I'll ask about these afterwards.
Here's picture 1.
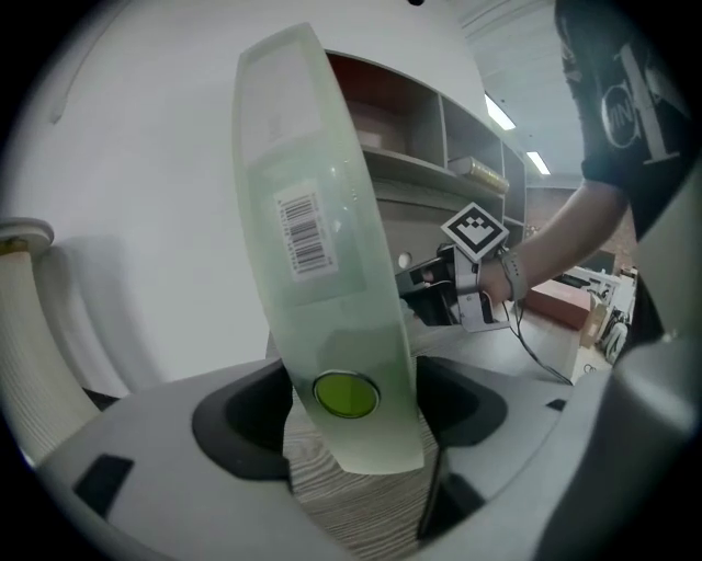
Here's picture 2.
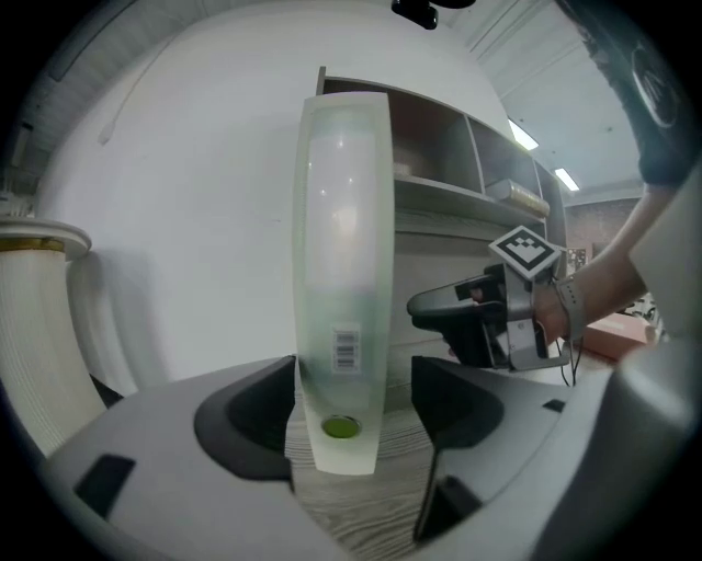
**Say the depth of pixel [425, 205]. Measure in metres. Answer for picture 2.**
0.319 metres

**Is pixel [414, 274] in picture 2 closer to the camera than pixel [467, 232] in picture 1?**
No

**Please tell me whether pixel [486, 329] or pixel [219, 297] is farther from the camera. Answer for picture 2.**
Pixel [219, 297]

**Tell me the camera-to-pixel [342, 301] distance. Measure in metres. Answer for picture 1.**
0.076 metres

